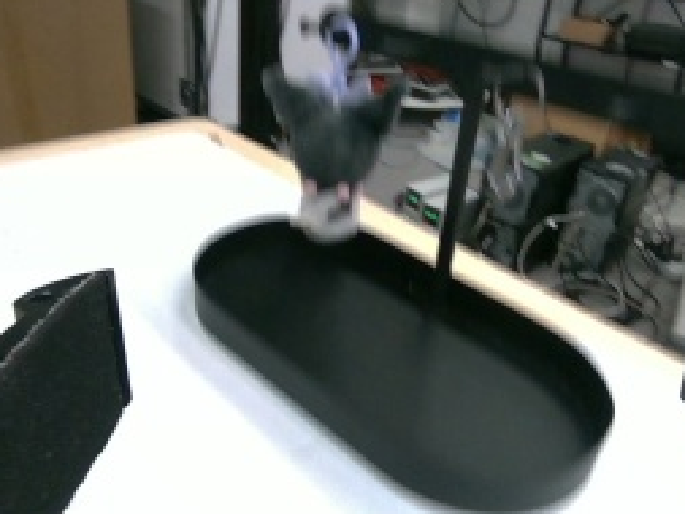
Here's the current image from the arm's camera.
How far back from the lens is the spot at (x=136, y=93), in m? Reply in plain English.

It's 2.53 meters away.

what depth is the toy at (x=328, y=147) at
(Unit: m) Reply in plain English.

Around 0.40 meters.

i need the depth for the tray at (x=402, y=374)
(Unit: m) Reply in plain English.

0.37 meters, roughly.

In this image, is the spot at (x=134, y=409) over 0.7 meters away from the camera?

no

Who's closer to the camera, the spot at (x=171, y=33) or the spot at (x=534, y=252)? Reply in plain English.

It looks like the spot at (x=534, y=252) is nearer.

